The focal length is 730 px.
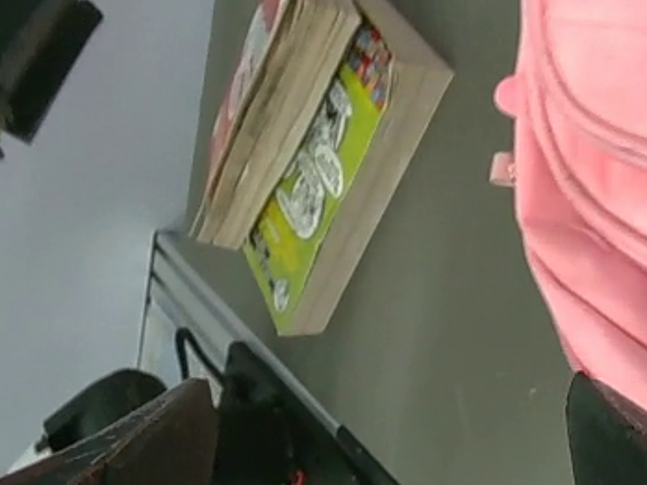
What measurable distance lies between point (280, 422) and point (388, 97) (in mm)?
243

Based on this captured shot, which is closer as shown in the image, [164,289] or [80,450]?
[80,450]

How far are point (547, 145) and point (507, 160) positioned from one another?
0.024m

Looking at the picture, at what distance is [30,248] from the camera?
69.6 cm

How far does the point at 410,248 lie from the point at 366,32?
0.120m

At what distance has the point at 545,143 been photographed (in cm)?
23.9

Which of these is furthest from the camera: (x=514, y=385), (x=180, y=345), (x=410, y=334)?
(x=180, y=345)

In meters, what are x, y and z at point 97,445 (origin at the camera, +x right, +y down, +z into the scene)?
(-0.033, 0.030, 0.108)

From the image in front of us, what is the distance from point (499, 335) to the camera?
0.346m

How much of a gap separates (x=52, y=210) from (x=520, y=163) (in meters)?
0.539

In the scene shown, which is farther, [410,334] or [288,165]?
[288,165]

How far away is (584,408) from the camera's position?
12.9cm

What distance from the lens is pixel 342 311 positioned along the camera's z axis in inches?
18.39

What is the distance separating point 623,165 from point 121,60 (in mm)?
548

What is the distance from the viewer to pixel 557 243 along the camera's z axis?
228 mm

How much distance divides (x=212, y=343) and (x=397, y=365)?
0.260 meters

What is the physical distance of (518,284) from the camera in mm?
336

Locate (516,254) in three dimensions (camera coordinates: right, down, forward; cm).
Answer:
(9.2, 0.6, 33.8)

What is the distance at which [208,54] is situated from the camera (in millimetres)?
648

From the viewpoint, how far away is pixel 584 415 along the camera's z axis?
12.9cm

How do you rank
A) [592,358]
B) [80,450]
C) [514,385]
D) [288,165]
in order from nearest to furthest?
[80,450]
[592,358]
[514,385]
[288,165]

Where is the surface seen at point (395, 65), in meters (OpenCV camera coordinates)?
(0.037, -0.088, 0.366)

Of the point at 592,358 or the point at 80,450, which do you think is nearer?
the point at 80,450
